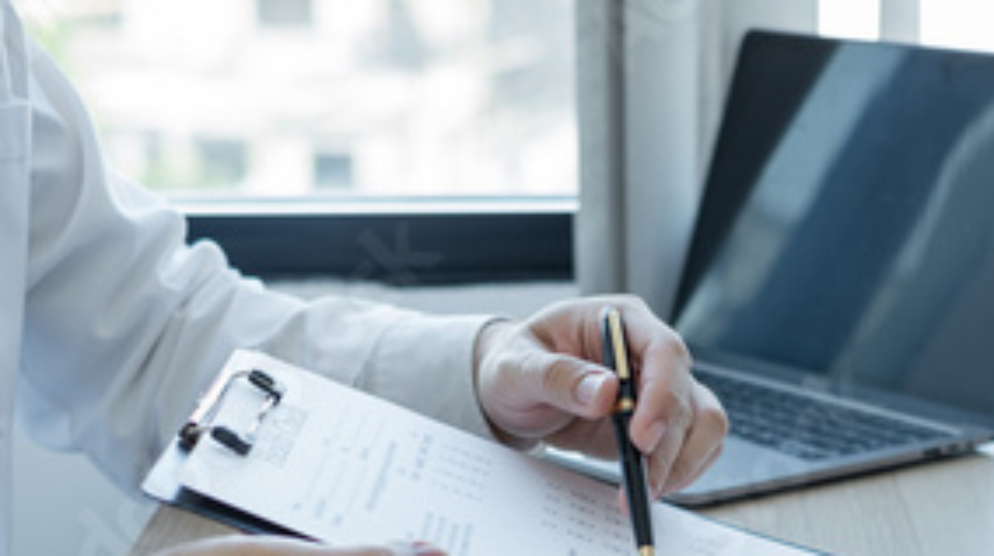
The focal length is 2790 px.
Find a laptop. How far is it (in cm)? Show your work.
Position in the image: (869, 253)
Edge pixels: (754, 494), (960, 54)
Size in pixels = √((960 − 754)² + (494 − 54)²) = 486 px
Real size ≈ 23.4 cm
Distance = focal length × real size / size in pixels = 2790 × 23.4 / 486 = 134.3 cm
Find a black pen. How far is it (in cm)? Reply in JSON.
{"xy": [628, 442], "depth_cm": 103.9}
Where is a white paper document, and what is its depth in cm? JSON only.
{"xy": [568, 550], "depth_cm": 99.2}
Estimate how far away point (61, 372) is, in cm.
129.5
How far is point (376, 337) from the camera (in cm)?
121.4
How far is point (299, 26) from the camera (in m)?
1.569
